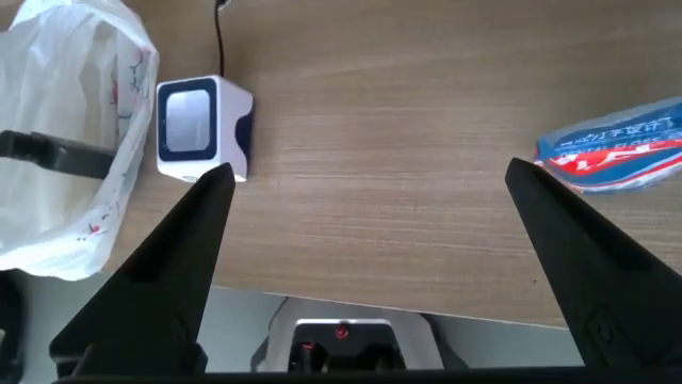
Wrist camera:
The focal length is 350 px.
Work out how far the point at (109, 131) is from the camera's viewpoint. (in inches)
Approximately 19.1 inches
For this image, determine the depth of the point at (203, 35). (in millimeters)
Approximately 491 millimeters
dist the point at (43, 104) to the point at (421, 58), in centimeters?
Approximately 51.3 centimeters
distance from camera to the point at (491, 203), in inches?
Approximately 13.1 inches
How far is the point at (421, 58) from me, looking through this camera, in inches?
Approximately 15.1 inches
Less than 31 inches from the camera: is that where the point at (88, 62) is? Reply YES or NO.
YES
